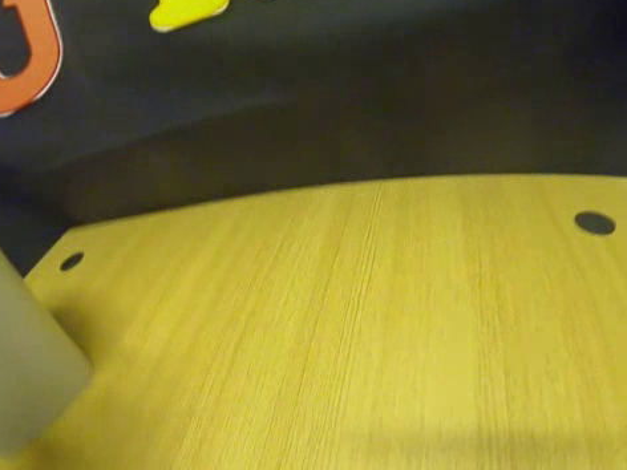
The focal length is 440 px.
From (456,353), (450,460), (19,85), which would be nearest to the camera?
(450,460)

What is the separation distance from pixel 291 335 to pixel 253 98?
35.8 cm

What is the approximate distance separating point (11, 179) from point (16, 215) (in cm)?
8.5

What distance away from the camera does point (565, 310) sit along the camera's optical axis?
0.327 m

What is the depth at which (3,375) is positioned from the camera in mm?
308

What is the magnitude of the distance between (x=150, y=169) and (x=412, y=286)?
1.514 ft

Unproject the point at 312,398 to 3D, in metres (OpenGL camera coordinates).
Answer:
(-0.001, -0.145, -0.311)

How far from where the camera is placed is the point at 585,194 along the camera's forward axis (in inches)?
19.07

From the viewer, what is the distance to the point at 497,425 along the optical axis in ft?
0.821

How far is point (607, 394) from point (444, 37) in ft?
1.483

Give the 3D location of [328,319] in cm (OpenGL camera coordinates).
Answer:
(1.4, -8.8, -38.7)

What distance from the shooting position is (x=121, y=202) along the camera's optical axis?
692mm

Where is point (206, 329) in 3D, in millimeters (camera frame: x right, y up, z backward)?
(-110, -107, -417)

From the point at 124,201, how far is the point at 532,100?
64.4 cm

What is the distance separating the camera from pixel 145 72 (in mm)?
531

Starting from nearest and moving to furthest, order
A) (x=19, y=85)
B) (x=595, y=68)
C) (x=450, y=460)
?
1. (x=450, y=460)
2. (x=595, y=68)
3. (x=19, y=85)

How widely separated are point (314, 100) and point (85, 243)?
49.5 centimetres

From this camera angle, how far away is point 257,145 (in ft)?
1.949

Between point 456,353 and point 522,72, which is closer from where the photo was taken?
point 456,353

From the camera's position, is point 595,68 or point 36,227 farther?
point 36,227

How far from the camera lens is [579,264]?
14.68 inches

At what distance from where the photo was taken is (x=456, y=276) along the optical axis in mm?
398
